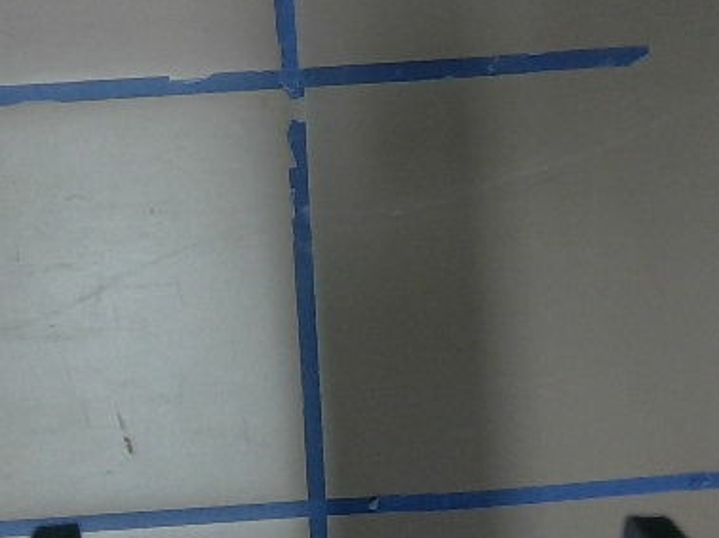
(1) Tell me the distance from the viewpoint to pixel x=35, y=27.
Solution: 17.1in.
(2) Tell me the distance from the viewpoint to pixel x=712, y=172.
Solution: 19.2in.
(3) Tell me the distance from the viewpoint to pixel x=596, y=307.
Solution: 19.6in.
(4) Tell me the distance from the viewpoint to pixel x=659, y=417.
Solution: 20.3in.
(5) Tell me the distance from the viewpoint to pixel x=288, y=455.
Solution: 19.6in.
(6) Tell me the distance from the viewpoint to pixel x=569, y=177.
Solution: 18.9in.
